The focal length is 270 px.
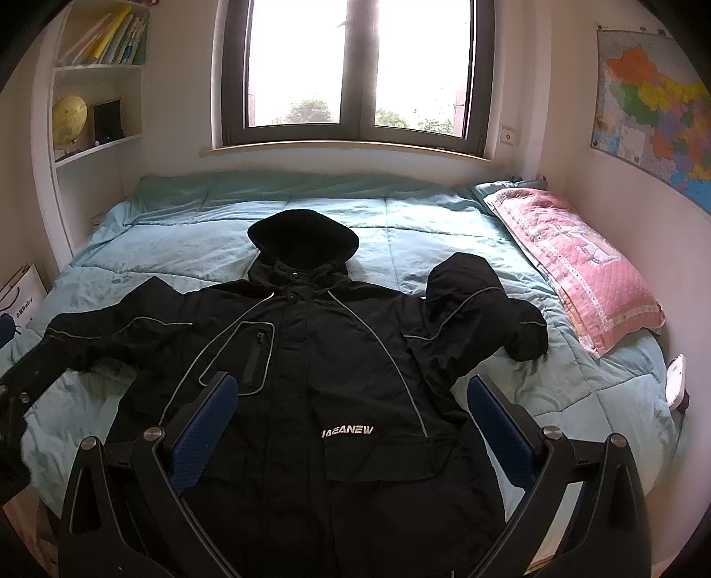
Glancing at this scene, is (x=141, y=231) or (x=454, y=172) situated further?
(x=454, y=172)

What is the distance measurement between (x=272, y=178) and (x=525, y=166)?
3.566ft

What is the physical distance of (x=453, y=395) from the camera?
39.1 centimetres

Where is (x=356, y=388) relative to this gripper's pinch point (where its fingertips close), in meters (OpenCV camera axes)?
(0.002, 0.101, 0.260)

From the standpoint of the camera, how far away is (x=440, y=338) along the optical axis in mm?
448

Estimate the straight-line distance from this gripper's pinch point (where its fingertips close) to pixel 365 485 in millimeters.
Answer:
239

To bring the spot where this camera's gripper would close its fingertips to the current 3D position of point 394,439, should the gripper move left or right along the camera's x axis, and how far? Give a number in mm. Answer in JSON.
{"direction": "right", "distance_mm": 53}

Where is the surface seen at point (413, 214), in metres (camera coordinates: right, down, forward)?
(0.209, -0.288, 0.922)

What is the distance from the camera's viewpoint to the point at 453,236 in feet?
2.764

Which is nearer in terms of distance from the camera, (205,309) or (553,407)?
(553,407)

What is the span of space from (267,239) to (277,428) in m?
0.459

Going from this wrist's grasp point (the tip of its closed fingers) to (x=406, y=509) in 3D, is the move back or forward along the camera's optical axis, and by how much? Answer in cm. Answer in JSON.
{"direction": "forward", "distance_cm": 11.2}

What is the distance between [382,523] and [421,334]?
333 millimetres

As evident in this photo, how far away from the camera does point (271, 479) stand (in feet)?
0.845

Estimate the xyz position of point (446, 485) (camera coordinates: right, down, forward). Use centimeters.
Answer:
(11.6, 23.7, 26.7)

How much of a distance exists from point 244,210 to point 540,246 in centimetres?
97.6

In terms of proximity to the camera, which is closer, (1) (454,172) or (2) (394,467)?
(2) (394,467)

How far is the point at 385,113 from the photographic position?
100.9 centimetres

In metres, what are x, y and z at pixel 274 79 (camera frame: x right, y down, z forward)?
(-0.343, -0.939, 0.876)

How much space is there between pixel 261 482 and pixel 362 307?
0.376m

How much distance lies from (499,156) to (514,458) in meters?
1.303

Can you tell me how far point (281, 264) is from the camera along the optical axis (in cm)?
59.9

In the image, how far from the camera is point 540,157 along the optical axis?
32.69 inches

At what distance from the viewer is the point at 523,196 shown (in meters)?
0.841

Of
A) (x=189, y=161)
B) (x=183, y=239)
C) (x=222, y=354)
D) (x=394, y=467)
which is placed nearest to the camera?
(x=394, y=467)

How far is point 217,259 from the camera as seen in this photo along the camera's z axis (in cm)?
63.3

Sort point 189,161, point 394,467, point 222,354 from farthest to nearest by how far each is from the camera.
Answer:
point 189,161 > point 222,354 > point 394,467
